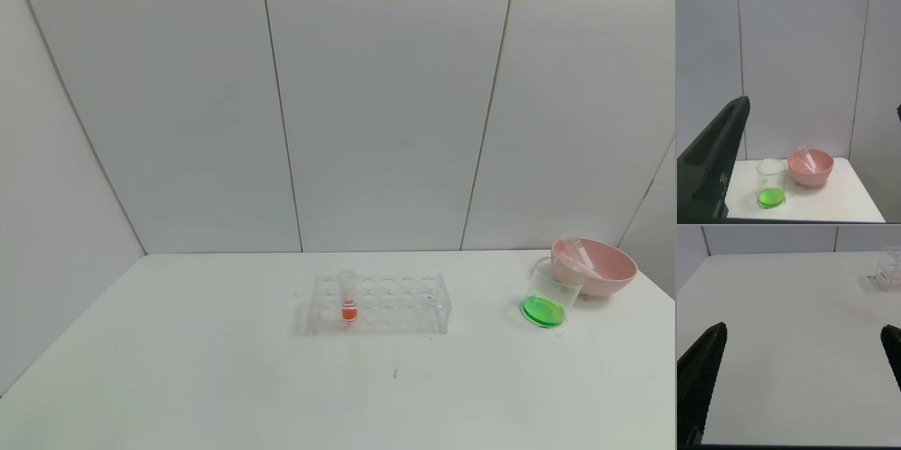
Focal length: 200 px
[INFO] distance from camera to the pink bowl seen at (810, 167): 68.4 cm
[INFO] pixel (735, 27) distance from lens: 63.2 cm
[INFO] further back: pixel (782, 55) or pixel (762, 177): pixel (782, 55)
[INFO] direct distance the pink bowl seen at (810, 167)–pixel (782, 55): 38.7 cm
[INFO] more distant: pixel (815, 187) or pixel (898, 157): pixel (898, 157)
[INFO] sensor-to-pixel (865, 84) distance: 70.1 cm
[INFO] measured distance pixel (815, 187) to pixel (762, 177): 19.3 cm
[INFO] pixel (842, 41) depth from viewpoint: 65.3 cm
